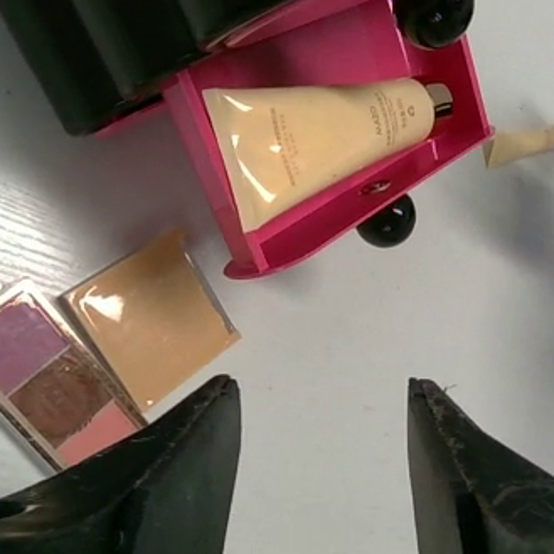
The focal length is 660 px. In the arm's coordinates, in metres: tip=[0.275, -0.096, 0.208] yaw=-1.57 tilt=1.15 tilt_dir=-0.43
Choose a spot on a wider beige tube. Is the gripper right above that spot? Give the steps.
Wider beige tube: pixel (293, 142)
Spot straight below the gripper: (39, 384)
Gap right in the image ≈ 0.057 m
Gap up in the image ≈ 0.095 m
Image right, in the arm's axes = (cos(yaw), sin(yaw)) = (cos(-1.57), sin(-1.57)) = (0.001, -1.000)
Image up, in the arm's axes = (-sin(yaw), cos(yaw)) = (1.000, 0.001)
Move = gap right × image right + gap up × image up = 0.057 × (0.001, -1.000) + 0.095 × (1.000, 0.001) = (0.095, -0.057) m
New position = tip + move = (0.275, -0.096) + (0.095, -0.057) = (0.370, -0.153) m
Length of the move = √(0.095² + (-0.057)²) = 0.111 m
Lined up (within 0.02 m)? 0.111 ≥ 0.02, so no
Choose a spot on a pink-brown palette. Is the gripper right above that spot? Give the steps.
Pink-brown palette: pixel (15, 349)
Spot straight below the gripper: (39, 384)
Gap right in the image ≈ -0.011 m
Gap up in the image ≈ 0.015 m
Image right, in the arm's axes = (cos(yaw), sin(yaw)) = (cos(-1.57), sin(-1.57)) = (0.001, -1.000)
Image up, in the arm's axes = (-sin(yaw), cos(yaw)) = (1.000, 0.001)
Move = gap right × image right + gap up × image up = -0.011 × (0.001, -1.000) + 0.015 × (1.000, 0.001) = (0.015, 0.011) m
New position = tip + move = (0.275, -0.096) + (0.015, 0.011) = (0.290, -0.085) m
Length of the move = √(0.015² + 0.011²) = 0.019 m
Lined up (within 0.02 m)? 0.019 < 0.02, so yes
